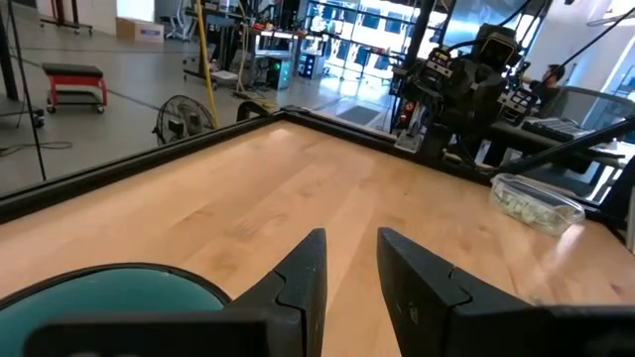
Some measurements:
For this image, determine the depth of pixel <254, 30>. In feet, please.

14.1 ft.

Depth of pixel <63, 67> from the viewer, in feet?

8.1 ft.

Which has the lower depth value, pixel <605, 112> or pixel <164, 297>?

Pixel <164, 297>.

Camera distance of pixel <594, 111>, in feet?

7.1 ft.

